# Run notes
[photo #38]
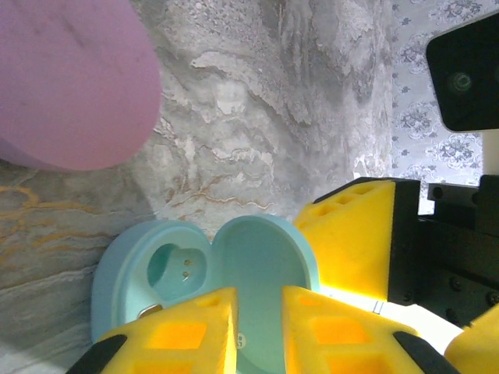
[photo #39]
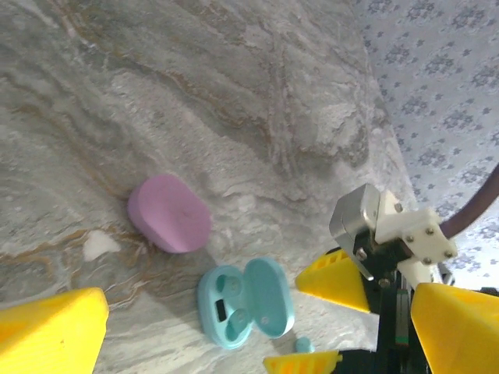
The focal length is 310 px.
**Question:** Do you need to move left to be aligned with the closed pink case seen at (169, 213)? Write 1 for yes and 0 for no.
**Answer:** 1

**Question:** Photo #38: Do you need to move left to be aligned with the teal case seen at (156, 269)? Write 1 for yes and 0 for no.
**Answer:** 1

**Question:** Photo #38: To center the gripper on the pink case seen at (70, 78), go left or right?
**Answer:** Left.

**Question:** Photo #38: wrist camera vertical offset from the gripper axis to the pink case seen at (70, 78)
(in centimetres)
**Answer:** 6.6 centimeters up.

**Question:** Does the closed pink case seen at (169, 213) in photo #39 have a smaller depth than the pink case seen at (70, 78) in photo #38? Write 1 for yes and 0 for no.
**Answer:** 0

